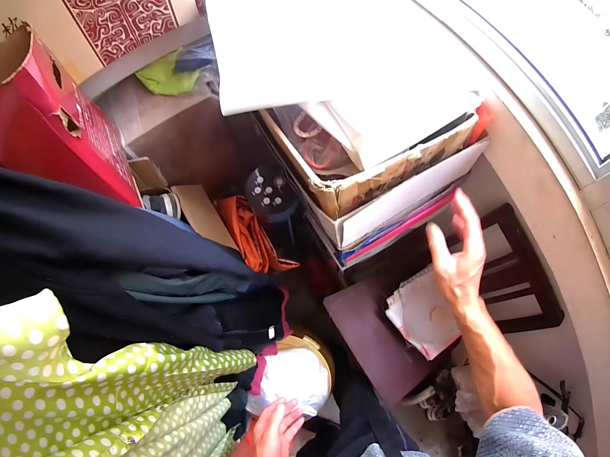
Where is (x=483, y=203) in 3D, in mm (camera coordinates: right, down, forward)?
(416, -55, 588)

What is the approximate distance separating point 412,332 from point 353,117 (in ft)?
2.36

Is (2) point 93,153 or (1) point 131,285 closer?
(1) point 131,285

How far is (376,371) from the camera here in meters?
0.85

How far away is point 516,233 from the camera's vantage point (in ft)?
1.83

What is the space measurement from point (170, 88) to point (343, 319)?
798mm

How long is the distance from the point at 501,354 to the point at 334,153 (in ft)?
1.30

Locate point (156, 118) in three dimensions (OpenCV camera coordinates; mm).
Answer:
(-340, -247, 568)

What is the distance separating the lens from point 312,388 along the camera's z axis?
798 mm

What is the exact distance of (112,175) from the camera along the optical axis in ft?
1.24

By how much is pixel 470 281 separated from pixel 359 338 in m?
0.56

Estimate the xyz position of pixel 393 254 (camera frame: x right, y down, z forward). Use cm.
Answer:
(36.0, 10.7, 114.6)

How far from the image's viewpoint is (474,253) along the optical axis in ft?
1.20

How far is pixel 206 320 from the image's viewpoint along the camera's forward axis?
407 mm

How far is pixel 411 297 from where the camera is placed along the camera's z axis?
83.9cm

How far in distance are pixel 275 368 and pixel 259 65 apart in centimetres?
82.0

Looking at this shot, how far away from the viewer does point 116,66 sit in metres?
0.49

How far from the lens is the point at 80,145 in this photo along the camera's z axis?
0.28 m

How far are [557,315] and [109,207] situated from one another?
0.90 metres
